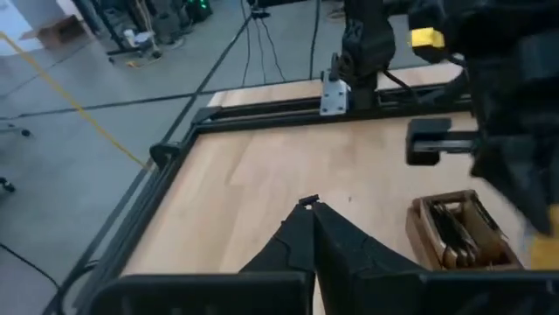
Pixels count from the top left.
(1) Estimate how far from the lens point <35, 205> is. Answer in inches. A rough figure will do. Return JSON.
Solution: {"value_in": 80}
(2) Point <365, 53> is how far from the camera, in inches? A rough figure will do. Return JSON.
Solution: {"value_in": 18}
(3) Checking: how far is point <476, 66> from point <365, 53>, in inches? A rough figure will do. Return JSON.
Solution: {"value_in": 9}
